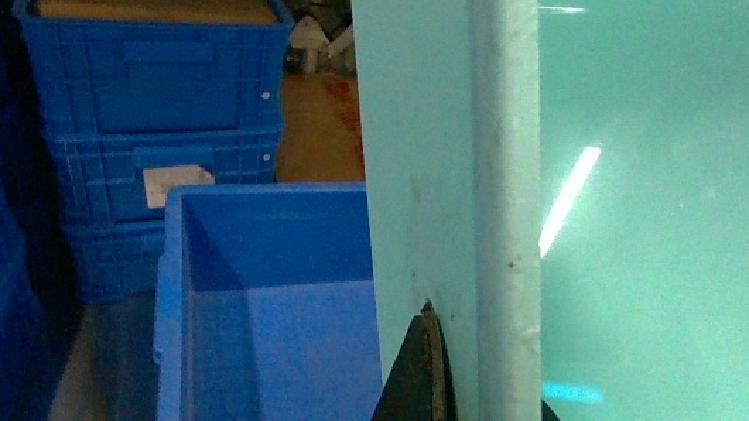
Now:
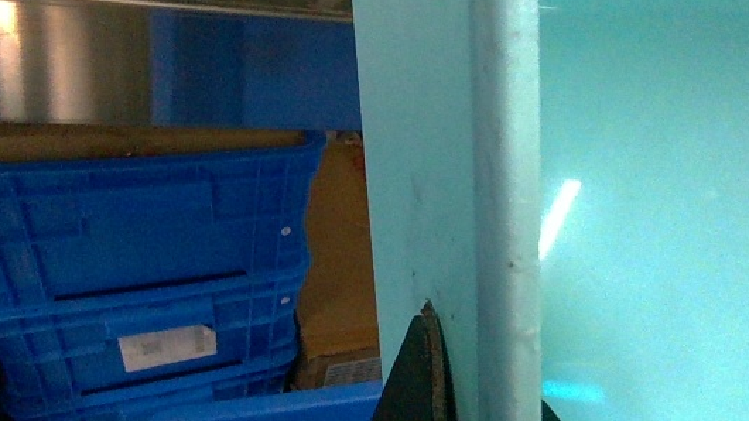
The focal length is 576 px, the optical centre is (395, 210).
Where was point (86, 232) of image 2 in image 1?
[126, 78]
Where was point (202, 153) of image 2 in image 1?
[207, 24]
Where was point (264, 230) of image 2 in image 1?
[250, 91]
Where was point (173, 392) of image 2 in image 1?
hidden
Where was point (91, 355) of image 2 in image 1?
[124, 185]
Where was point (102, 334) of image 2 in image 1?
[133, 163]
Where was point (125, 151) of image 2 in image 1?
[154, 20]
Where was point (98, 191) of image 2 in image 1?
[136, 42]
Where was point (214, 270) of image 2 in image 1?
[215, 122]
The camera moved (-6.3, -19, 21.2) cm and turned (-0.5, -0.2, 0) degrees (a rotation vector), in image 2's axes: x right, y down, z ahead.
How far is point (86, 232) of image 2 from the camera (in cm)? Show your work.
Same point in image 1: (126, 78)
Lens distortion: small
With the camera's turn undone = (126, 78) rotated by (0.5, 0.2, 0) degrees = (128, 73)
Disparity in y = 73 − 232 = -159 px
Pixels from centre = 73 − 210 = -137 px
Depth = (focal length × move down − pixels from centre × move ahead) / disparity = (576 × (-19) − (-137) × 21.2) / (-159) = (-10944 − (-2904.4)) / (-159) = -8039.6 / (-159) = 50.6 cm
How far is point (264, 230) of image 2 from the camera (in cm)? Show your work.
Same point in image 1: (250, 91)
Lens distortion: small
With the camera's turn undone = (250, 91) rotated by (0.5, 0.2, 0) degrees = (252, 86)
Disparity in y = 86 − 230 = -144 px
Pixels from centre = 86 − 210 = -124 px
Depth = (focal length × move down − pixels from centre × move ahead) / disparity = (576 × (-19) − (-124) × 21.2) / (-144) = (-10944 − (-2628.8)) / (-144) = -8315.2 / (-144) = 57.7 cm
